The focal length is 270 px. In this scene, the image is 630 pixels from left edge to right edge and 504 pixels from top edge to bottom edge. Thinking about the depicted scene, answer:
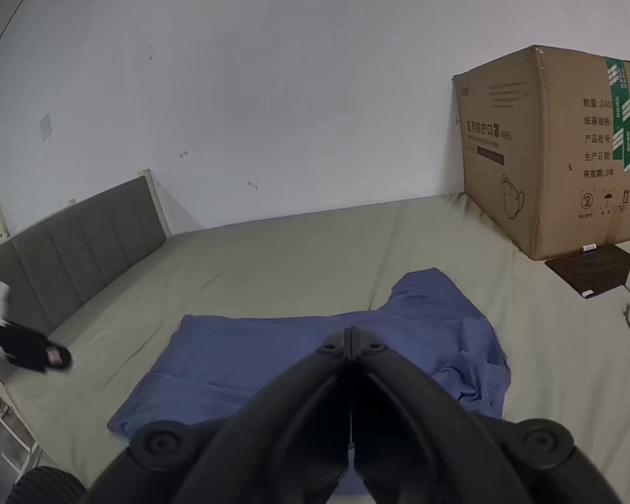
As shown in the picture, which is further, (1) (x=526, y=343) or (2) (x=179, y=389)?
(2) (x=179, y=389)

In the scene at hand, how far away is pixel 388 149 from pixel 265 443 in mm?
1117

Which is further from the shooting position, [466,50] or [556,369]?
[466,50]

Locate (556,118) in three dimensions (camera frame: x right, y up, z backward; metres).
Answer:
(0.491, 0.261, -0.358)

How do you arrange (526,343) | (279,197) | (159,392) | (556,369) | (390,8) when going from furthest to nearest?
(279,197)
(390,8)
(159,392)
(526,343)
(556,369)

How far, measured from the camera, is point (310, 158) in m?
1.100

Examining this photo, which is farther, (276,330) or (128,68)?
(128,68)

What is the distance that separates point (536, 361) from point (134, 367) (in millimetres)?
763

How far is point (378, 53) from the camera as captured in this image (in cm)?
84.5

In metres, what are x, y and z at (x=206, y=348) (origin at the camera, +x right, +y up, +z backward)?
(-0.227, -0.204, -0.526)

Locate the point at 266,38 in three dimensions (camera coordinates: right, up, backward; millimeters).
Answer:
(-230, 867, -883)

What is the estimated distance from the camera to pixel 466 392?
0.308 metres

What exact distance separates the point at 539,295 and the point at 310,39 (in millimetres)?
1147

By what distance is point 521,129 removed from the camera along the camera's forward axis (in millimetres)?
467

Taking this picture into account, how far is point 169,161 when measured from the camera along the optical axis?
1.221m

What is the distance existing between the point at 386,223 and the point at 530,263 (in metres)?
0.496

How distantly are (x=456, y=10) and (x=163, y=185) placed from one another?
1614mm

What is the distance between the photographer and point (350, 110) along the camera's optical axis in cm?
97.7

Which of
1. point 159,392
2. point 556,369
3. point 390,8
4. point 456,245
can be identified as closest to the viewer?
point 556,369

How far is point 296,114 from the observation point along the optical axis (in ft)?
3.353

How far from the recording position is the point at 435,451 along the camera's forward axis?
0.155 feet

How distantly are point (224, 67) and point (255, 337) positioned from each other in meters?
1.091

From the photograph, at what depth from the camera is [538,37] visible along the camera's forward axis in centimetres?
61.7
